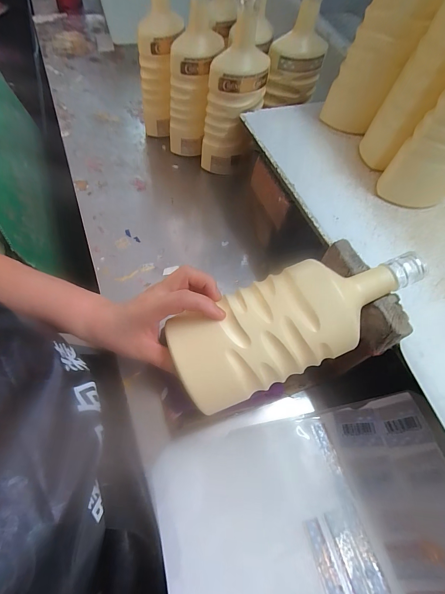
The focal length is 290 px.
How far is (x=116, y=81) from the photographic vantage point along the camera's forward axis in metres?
0.682

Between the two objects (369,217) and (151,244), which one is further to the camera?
(151,244)

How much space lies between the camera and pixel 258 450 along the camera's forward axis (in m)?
0.342

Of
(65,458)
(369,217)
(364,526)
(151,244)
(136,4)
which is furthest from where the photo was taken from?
(136,4)

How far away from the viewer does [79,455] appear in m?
0.216

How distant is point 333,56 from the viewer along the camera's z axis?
20.90 inches

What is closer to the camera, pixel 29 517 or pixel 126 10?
pixel 29 517

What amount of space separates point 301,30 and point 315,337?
1.615 ft

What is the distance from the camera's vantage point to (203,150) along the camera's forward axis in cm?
55.2

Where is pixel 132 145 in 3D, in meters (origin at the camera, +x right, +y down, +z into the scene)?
(-0.185, -0.299, 0.590)

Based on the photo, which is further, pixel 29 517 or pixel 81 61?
pixel 81 61

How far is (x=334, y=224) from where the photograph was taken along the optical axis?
392 millimetres

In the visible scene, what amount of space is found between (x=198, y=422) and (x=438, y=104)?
0.450 metres

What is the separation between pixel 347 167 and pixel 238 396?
369 mm

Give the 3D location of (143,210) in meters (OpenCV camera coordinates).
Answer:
(-0.145, -0.150, 0.517)

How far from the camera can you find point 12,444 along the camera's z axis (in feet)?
0.611

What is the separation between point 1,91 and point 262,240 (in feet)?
2.376

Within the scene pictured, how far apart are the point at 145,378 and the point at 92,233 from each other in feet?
0.893

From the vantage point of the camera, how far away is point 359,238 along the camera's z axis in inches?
15.03

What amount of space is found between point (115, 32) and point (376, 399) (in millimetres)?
934

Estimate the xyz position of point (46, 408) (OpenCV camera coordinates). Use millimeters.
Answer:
(-148, 95, 220)

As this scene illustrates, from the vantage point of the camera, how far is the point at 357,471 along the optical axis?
0.343 metres

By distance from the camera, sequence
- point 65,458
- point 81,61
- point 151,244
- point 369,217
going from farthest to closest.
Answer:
point 81,61 → point 151,244 → point 369,217 → point 65,458
